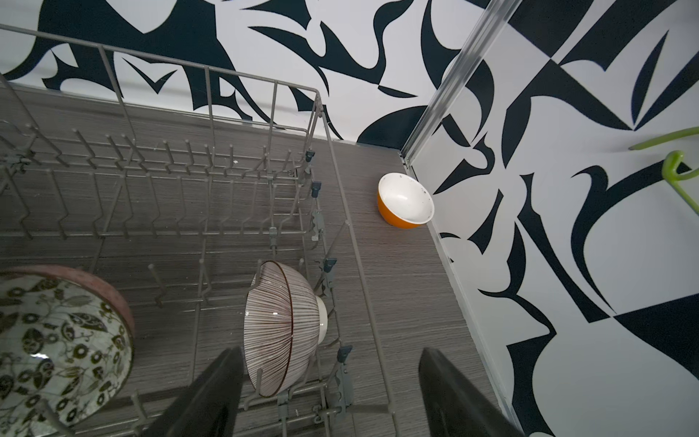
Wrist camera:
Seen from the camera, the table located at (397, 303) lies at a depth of 39.6 cm.
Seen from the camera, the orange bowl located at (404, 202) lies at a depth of 50.6 cm.
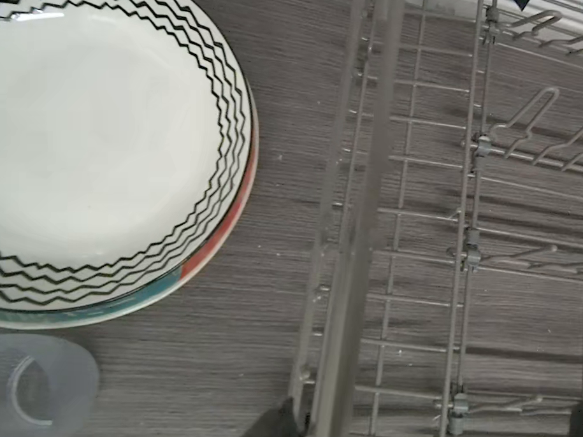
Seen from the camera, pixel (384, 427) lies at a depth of 33.0 cm.
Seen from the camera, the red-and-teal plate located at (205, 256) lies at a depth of 30.4 cm.
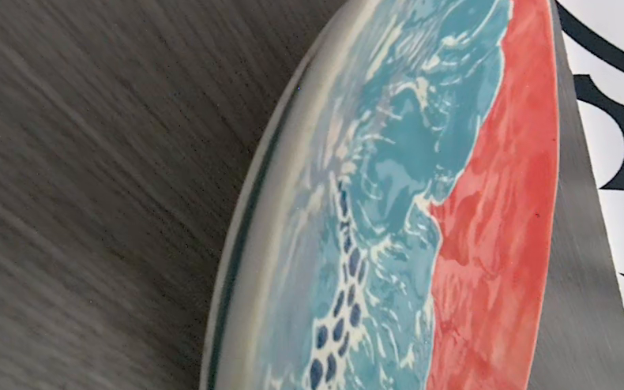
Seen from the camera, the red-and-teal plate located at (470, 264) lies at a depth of 22.2 cm.
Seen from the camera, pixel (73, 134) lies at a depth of 10.8 cm.
